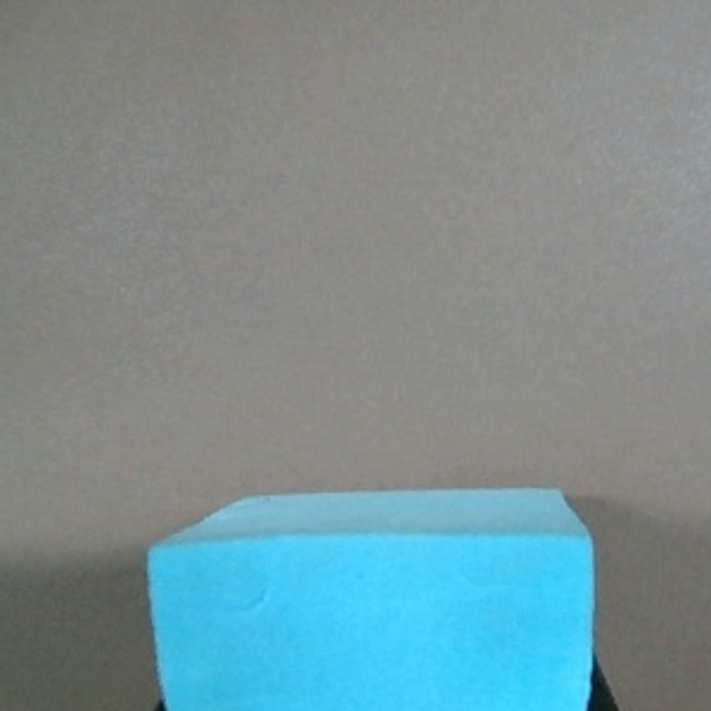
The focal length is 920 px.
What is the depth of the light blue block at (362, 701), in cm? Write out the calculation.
True span: about 5.6 cm
Edge pixels: (167, 701), (586, 701)
Span in the image = 586 - 167 = 419 px
Depth = focal length * true span / span in the image = 920 * 5.6 / 419 = 12.3 cm
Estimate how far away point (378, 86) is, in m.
0.204
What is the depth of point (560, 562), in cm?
11.8
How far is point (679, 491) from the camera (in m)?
0.197
